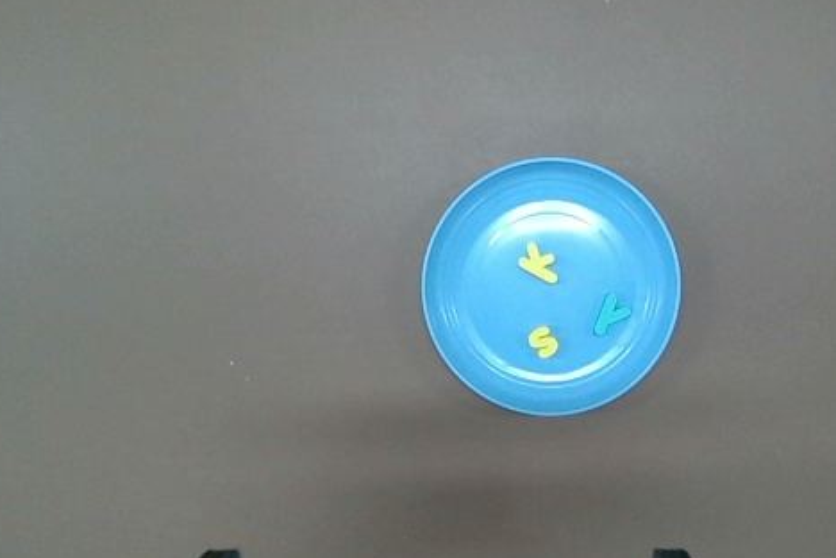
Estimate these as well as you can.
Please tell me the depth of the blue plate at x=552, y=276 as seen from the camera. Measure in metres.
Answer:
About 0.545 m from the camera.
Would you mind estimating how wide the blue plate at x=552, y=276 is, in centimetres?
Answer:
Close to 19.7 cm.
